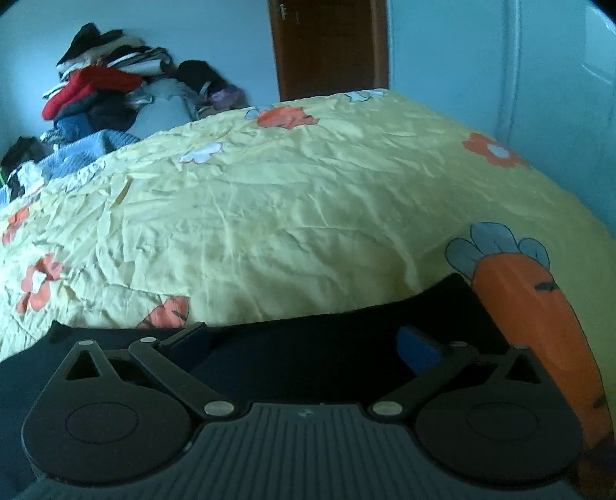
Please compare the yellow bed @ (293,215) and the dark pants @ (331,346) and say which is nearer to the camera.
the dark pants

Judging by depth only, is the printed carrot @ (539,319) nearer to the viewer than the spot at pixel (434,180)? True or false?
true

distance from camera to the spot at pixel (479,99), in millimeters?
651 mm

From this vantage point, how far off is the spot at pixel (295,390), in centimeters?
12.5 cm

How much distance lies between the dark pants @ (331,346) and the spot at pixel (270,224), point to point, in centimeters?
12.1 cm

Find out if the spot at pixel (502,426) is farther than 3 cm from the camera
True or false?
true

